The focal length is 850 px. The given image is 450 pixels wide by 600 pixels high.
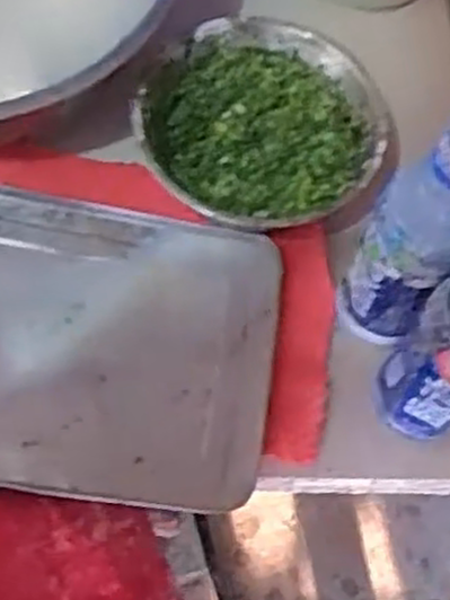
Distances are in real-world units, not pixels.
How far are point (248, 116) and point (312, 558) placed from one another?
451 millimetres

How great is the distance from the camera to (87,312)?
65.5cm

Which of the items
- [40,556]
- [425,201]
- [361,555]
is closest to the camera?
[425,201]

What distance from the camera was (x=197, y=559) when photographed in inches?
44.09

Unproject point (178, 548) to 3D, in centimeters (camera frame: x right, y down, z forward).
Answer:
(-6.1, 33.1, 110.4)

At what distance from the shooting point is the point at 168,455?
1.962ft

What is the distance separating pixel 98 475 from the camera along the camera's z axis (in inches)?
23.02

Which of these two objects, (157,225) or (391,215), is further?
(157,225)

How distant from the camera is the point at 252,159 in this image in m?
0.68

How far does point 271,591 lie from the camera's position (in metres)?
0.84

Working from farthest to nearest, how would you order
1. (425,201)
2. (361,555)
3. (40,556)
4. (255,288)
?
(361,555)
(255,288)
(40,556)
(425,201)

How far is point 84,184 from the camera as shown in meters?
0.70

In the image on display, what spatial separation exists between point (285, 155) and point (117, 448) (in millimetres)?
265

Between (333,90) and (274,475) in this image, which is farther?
(333,90)

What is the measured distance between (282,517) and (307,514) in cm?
2.8

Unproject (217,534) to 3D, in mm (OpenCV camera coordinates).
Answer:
(-8, 241, 858)

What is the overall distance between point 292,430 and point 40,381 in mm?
190

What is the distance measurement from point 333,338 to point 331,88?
0.20 m

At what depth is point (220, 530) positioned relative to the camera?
859 mm

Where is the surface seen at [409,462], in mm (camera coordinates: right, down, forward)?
(137, 121, 631)

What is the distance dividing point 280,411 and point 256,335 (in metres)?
0.06

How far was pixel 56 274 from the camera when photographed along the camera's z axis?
667 mm

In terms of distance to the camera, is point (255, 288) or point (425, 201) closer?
point (425, 201)
